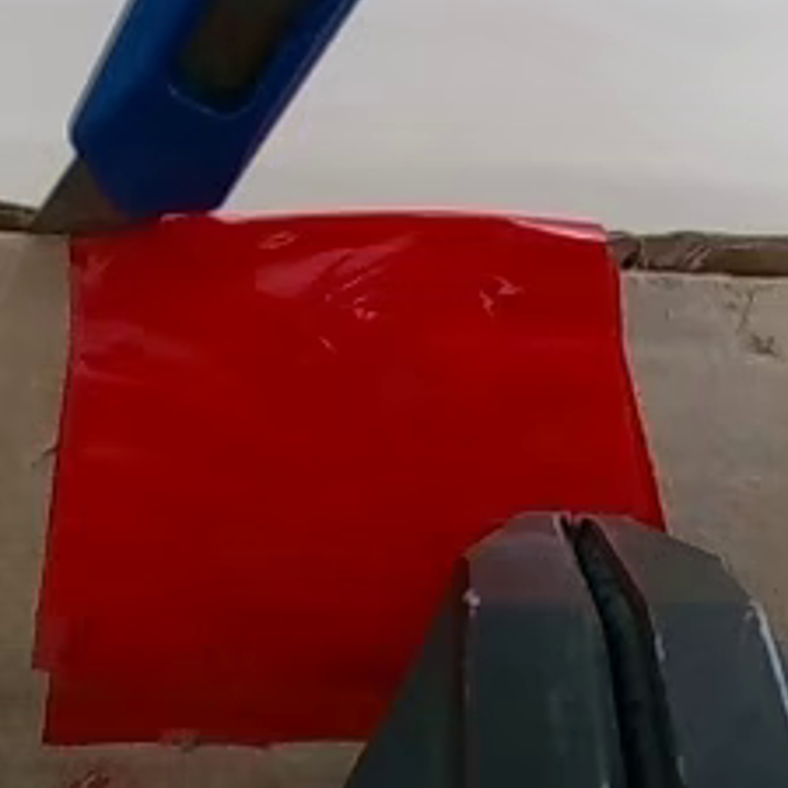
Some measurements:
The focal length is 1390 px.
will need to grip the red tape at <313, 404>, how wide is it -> 4.5 centimeters
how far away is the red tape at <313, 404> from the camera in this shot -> 10.9 centimeters
